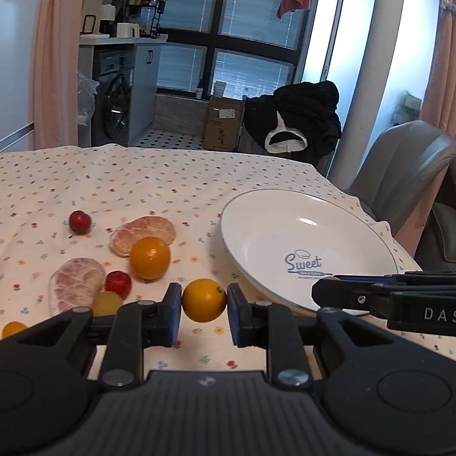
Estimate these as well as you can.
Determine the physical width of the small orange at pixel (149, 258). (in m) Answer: 0.036
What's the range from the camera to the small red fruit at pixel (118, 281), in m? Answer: 0.237
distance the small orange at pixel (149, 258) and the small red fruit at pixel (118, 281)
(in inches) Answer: 1.4
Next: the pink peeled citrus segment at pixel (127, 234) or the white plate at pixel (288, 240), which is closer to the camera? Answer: pink peeled citrus segment
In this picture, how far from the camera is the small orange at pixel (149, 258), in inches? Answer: 10.0
